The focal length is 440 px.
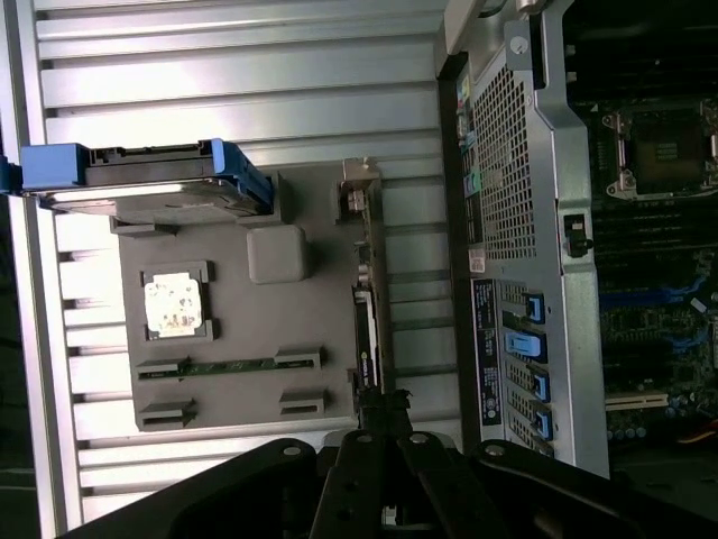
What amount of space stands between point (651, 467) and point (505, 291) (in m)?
0.169

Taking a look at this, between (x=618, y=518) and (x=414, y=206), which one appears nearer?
(x=618, y=518)

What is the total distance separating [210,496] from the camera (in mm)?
83

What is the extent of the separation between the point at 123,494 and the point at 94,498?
0.026 meters

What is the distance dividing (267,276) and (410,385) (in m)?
0.198

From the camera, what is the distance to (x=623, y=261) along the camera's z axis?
1.158ft

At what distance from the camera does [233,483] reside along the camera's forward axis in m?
0.087

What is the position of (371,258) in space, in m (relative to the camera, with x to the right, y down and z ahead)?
(0.009, -0.011, 0.288)

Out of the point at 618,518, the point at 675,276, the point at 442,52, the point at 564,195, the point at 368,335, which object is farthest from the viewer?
the point at 675,276

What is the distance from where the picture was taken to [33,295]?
1.202 feet

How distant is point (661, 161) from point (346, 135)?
0.837ft

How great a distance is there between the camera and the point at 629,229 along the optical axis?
1.154 ft

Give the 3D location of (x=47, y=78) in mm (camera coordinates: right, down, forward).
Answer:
(-258, -164, 364)

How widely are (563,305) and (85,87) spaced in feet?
1.305

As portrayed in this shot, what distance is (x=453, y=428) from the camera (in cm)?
37.2

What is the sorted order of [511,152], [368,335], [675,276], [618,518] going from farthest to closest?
[675,276], [368,335], [511,152], [618,518]

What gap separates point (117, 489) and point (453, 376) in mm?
303

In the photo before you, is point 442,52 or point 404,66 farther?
point 404,66

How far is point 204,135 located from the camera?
36.5cm

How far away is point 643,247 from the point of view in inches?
13.86

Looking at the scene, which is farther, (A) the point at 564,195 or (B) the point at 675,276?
(B) the point at 675,276

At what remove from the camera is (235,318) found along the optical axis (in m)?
0.362

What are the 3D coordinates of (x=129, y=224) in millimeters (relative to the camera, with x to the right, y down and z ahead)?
(-169, -38, 324)
